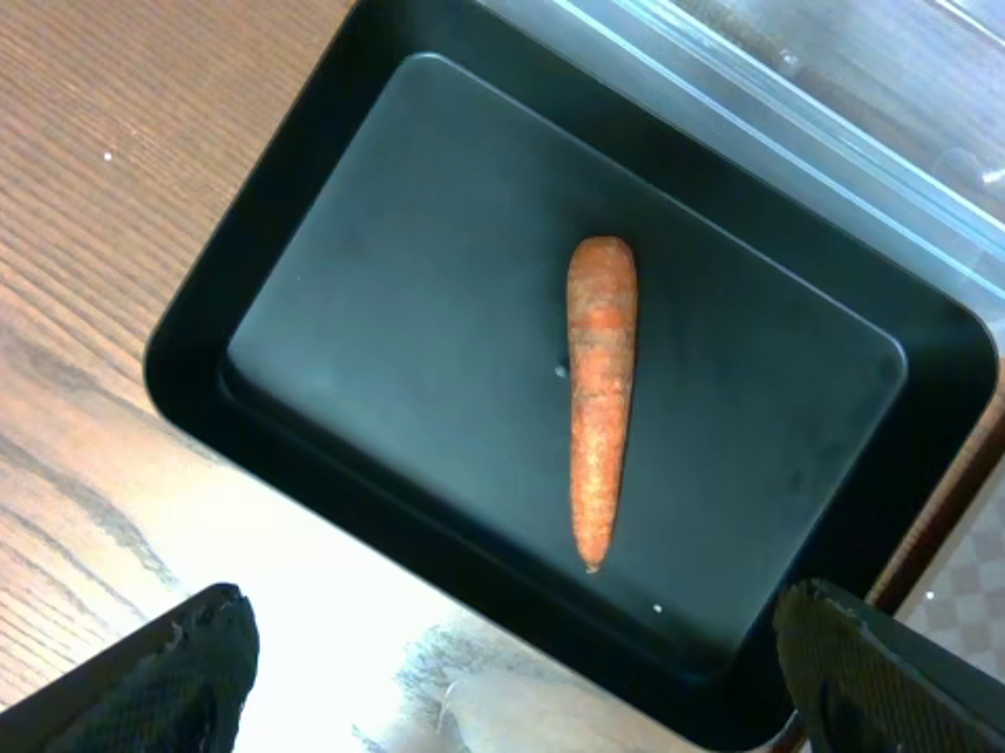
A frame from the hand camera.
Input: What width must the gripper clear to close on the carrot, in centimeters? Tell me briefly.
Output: A gripper closing on the carrot needs an opening of about 2.1 centimeters.
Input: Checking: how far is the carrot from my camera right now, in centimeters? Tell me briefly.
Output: Measured from the camera, the carrot is 25.5 centimeters away.
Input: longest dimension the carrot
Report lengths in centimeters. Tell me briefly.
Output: Tip to tip, the carrot measures about 12.7 centimeters.
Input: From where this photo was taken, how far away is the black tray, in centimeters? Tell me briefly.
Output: From the viewpoint of this photo, the black tray is 28.0 centimeters away.
